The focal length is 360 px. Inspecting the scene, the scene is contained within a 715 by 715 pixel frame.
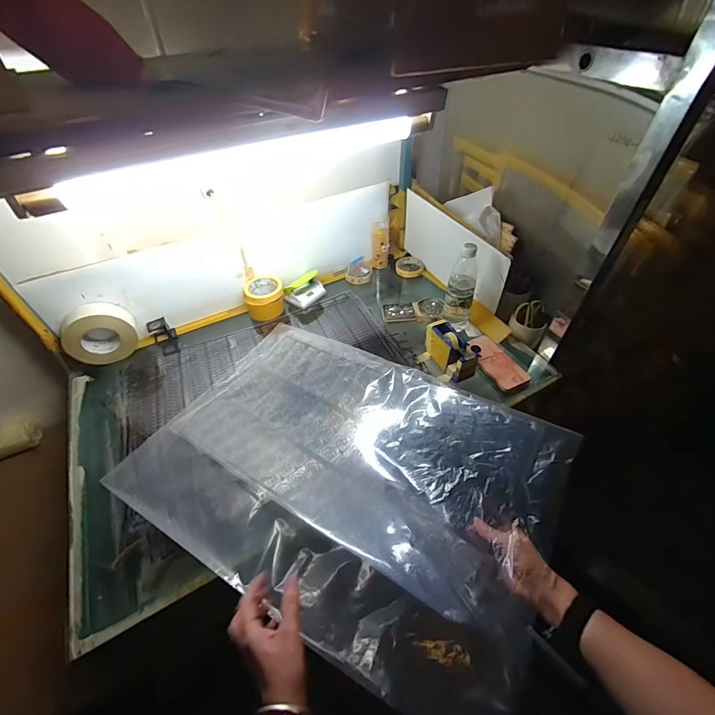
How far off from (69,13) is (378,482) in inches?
29.52

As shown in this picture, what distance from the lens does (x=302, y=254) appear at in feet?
3.79

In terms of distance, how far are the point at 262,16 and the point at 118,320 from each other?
717 mm

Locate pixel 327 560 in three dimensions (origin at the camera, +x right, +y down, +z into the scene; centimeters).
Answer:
(-4.6, 31.3, 55.1)

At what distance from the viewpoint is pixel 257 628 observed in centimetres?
40.8

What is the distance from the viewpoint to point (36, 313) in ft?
2.56

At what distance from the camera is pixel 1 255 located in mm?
761

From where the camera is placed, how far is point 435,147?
1132mm

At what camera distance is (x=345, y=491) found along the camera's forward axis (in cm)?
57.4

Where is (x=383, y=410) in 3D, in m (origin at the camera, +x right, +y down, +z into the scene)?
(0.050, 0.101, 0.687)

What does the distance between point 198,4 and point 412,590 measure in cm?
107.2

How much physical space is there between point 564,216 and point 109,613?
1.25m

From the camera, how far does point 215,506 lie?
0.63 m

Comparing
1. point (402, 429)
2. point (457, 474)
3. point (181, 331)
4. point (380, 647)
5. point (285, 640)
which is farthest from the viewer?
point (181, 331)

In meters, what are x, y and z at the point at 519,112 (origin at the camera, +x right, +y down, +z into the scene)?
(0.373, -0.564, 0.822)

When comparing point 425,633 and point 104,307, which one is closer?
point 425,633

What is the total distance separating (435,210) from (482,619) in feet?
2.97

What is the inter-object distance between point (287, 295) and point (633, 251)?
0.79 m

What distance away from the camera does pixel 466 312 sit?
0.88 m

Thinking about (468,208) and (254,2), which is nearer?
(254,2)

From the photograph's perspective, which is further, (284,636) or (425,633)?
(425,633)

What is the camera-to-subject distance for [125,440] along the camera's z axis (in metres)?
0.75

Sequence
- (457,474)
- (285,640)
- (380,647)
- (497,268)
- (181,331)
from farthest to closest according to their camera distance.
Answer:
(181,331) > (497,268) > (457,474) > (380,647) > (285,640)
